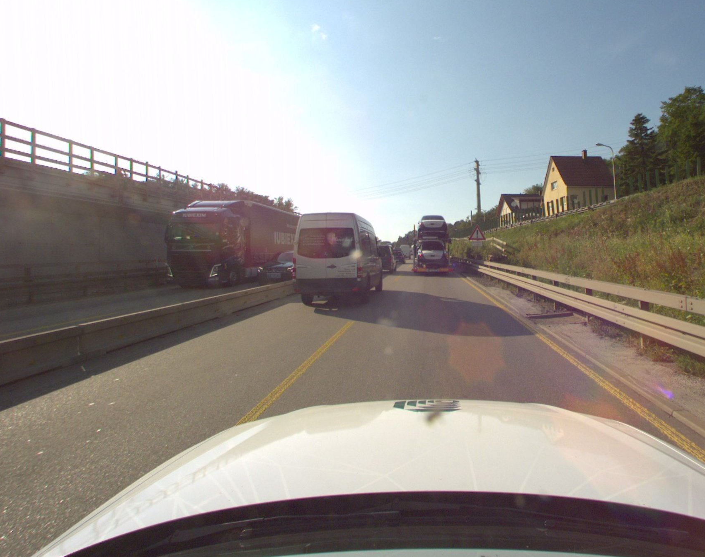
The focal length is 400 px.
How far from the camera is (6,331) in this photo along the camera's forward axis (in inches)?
377

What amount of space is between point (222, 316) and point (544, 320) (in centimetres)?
755

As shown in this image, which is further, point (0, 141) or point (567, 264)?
point (0, 141)

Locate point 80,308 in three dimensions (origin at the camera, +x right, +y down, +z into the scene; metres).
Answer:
(-7.51, 0.78, 13.13)

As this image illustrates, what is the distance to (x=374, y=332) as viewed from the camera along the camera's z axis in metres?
7.65

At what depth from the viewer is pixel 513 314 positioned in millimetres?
8951

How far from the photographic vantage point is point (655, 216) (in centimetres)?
1640

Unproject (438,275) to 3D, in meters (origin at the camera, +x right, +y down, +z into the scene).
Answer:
(5.39, -0.14, 23.96)

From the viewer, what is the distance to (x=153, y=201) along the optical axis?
24.6 metres

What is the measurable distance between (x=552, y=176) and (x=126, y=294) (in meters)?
56.4

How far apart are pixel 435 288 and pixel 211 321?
29.7ft

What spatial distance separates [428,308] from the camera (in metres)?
10.5

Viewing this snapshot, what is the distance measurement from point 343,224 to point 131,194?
16769mm

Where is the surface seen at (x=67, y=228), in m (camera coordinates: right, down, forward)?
(-12.59, -2.36, 20.74)

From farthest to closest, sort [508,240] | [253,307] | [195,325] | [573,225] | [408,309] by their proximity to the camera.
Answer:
[508,240]
[573,225]
[253,307]
[408,309]
[195,325]

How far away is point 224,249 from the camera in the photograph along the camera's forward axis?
18.6 m

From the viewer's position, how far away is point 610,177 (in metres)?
51.3

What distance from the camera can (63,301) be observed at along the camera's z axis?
616 inches

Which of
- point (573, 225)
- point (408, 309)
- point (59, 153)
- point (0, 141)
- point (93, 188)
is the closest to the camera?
point (408, 309)

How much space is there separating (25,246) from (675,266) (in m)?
23.2

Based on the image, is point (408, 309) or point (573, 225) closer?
point (408, 309)

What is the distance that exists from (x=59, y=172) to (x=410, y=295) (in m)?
15.8
